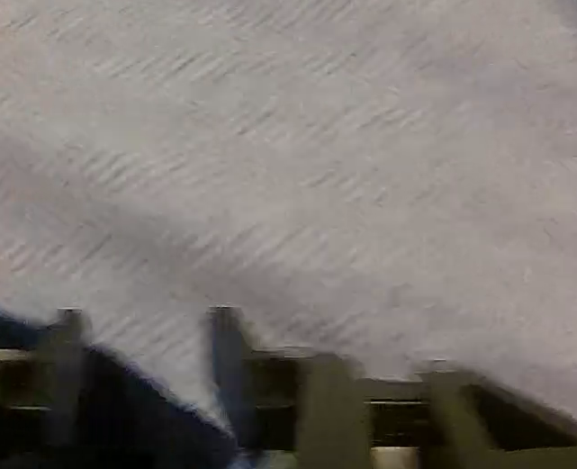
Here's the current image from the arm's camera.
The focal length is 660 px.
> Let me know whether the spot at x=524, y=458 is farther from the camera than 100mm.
No.
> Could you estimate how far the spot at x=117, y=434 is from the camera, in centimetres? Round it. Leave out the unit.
14
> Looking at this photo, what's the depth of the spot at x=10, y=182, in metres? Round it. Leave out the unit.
0.17
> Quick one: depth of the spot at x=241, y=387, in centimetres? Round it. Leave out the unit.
11
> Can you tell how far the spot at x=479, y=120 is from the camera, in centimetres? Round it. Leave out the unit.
19
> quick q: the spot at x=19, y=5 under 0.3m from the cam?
Yes.
